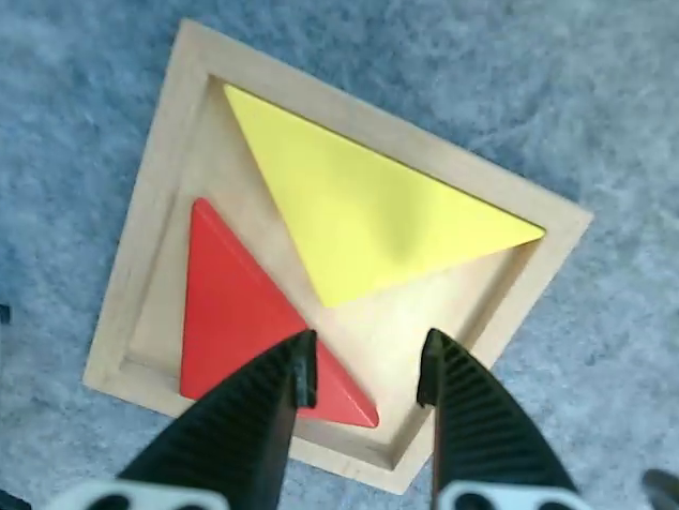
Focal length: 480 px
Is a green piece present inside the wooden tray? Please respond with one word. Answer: No
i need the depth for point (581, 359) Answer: 0.162 meters
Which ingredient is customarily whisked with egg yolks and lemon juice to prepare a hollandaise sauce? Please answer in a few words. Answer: Melted butter
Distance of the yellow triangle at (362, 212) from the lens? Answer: 0.133 meters
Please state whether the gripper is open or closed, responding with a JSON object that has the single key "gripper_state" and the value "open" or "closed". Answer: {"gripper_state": "open"}
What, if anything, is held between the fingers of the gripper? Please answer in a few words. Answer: Nothing is held
